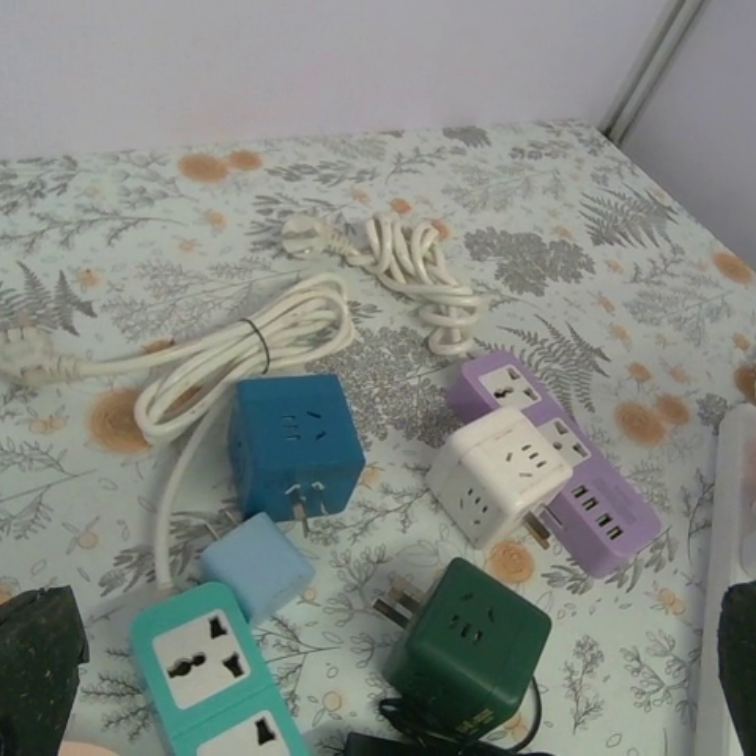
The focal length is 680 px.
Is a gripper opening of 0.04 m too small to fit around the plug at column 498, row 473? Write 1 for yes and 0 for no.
1
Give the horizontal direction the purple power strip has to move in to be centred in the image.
Left
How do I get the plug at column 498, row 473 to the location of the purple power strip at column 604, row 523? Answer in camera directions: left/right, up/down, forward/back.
Right: 0.071 m; down: 0.036 m; forward: 0.039 m
